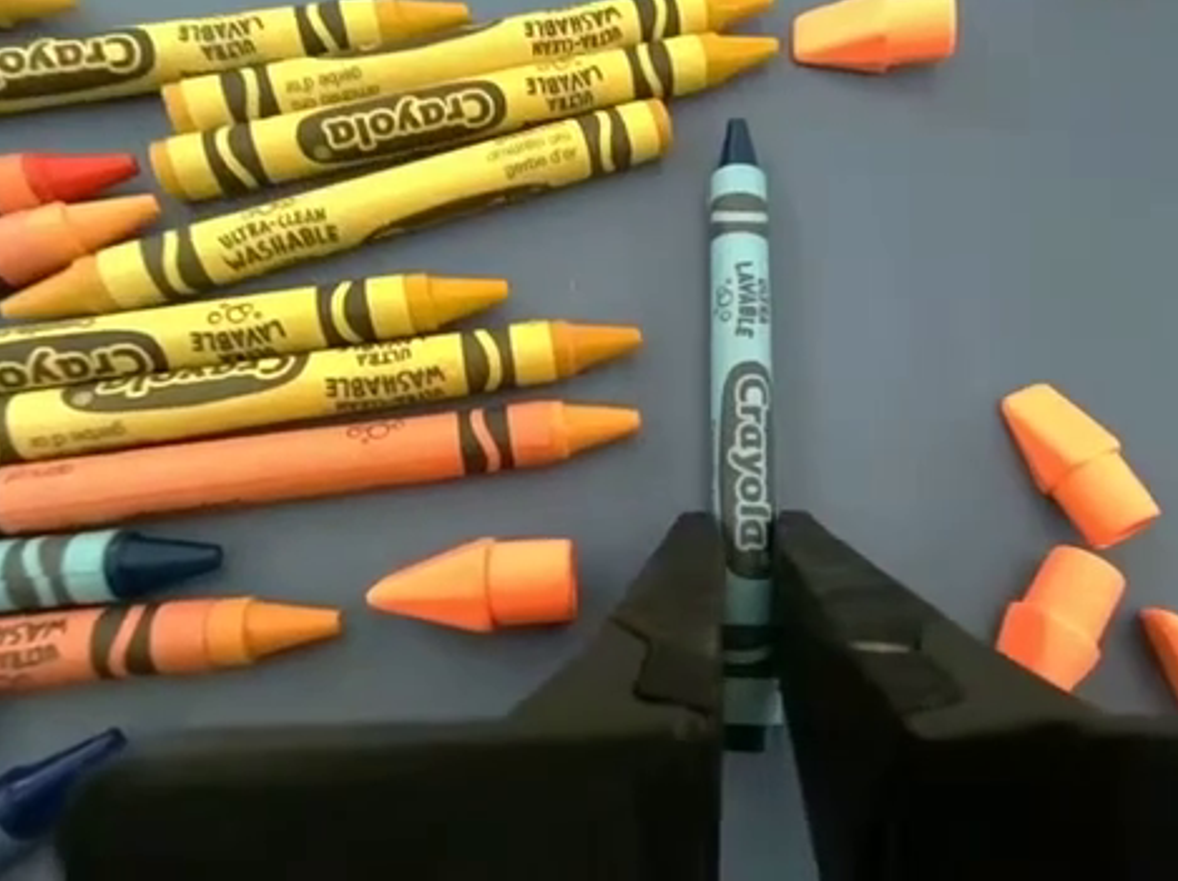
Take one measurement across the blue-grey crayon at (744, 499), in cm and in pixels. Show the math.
Physical size ≈ 8.9 cm
Endpoints: (735, 121), (750, 751)
Apparent size = √((750 - 735)² + (751 - 121)²) = 630 px
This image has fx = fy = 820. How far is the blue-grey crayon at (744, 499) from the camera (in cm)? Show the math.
Depth = focal length · physical size / apparent size = 820 · 8.9 / 630 = 11.6 cm
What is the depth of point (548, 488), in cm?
10.9
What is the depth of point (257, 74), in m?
0.112
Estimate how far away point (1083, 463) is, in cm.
11.1
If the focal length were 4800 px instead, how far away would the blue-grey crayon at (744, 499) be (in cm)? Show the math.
Depth = focal length · physical size / apparent size = 4800 · 8.9 / 630 = 67.8 cm
